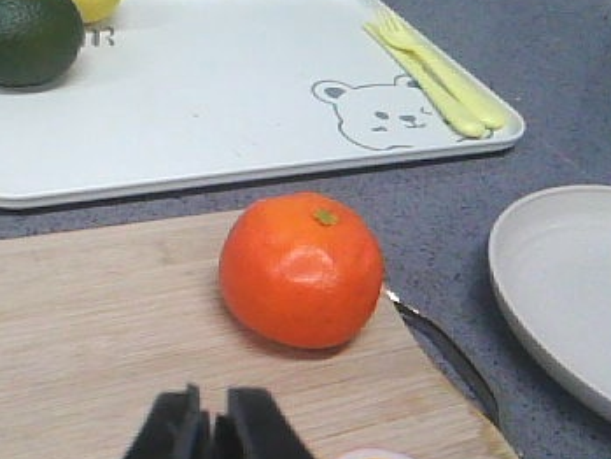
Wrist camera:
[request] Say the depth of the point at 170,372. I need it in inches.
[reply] Approximately 13.8 inches.
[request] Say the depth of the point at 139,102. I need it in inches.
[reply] Approximately 21.4 inches.
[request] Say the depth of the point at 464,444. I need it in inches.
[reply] Approximately 13.9 inches.
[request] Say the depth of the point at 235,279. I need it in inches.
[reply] Approximately 14.1 inches.
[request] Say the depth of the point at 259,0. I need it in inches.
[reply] Approximately 28.1 inches.
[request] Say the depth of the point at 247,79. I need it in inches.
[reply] Approximately 23.6 inches.
